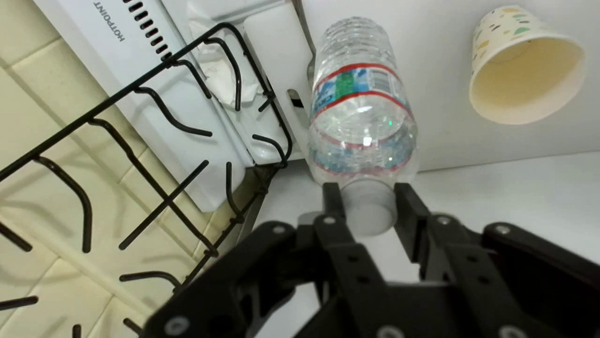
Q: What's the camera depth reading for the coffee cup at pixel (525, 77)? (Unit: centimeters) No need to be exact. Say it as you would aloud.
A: Thirty-four centimetres.
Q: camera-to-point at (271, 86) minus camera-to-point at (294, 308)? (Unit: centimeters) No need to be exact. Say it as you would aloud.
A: Eight centimetres.
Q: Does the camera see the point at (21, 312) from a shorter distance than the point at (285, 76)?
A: Yep.
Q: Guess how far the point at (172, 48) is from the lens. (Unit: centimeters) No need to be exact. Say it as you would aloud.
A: Forty-seven centimetres.
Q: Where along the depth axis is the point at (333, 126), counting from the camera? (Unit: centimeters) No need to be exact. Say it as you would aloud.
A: Eighteen centimetres.
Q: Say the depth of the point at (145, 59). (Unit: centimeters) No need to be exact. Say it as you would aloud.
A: Forty-four centimetres.
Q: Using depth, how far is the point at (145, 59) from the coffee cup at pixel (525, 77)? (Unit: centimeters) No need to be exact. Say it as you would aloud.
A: Forty-three centimetres.
